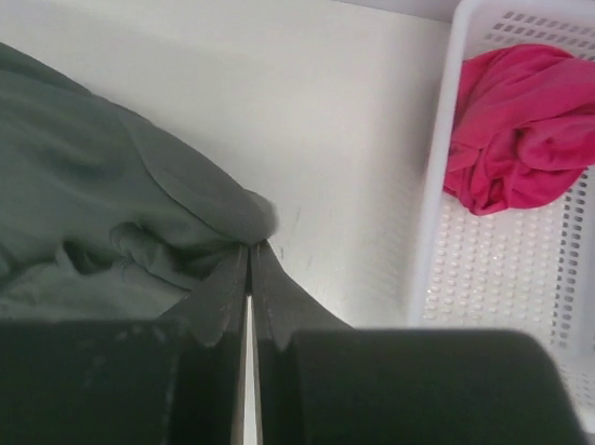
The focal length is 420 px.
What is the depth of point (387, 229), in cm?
44.5
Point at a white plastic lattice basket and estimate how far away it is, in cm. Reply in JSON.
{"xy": [444, 157], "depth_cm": 34.8}
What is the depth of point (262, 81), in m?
0.462
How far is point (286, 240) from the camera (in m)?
0.440
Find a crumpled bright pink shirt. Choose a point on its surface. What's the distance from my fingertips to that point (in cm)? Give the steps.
Where the fingertips would meet: pixel (246, 255), depth ≈ 14.9 cm
Crumpled bright pink shirt: pixel (519, 124), depth ≈ 35.5 cm
Forward = object depth - fingertip depth = 35.5 - 14.9 = 20.6 cm
Right of the fingertips ≈ 23.0 cm
Down from the fingertips ≈ -8.6 cm
Straight-line distance = √(forward² + right² + down²) = √(20.6² + 23.0² + (-8.6)²) = 32.1 cm
